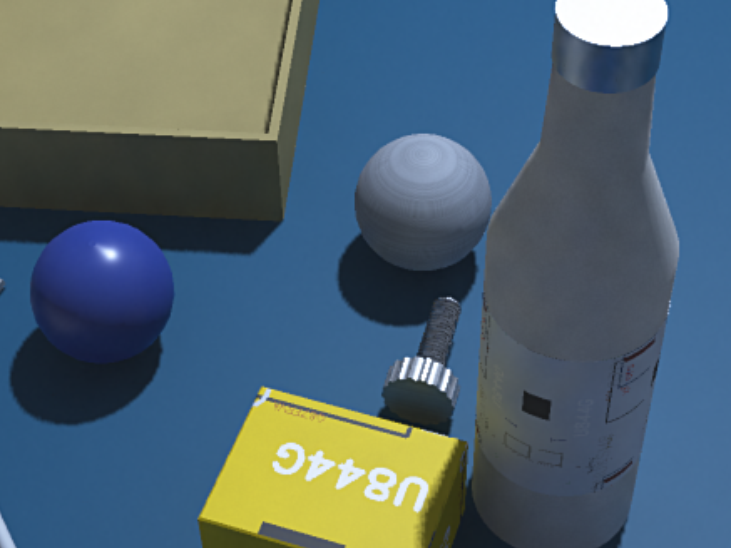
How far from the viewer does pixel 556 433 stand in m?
0.537

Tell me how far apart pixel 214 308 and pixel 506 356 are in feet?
0.611

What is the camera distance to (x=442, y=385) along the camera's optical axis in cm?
61.6

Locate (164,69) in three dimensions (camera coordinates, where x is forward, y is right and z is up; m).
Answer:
(0.769, -0.095, 0.097)

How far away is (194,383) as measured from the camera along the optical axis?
649 mm

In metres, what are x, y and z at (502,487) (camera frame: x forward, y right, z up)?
(0.575, 0.048, -0.075)

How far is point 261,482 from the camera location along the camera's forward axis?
0.564 meters

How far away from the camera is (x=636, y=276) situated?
0.488 m

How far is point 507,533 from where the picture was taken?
23.37 inches

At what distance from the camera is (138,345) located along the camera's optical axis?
0.633 meters

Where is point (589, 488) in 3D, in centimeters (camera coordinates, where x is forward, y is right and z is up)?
(56.2, 7.7, -7.4)

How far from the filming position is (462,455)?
1.873 ft

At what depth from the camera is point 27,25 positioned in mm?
792
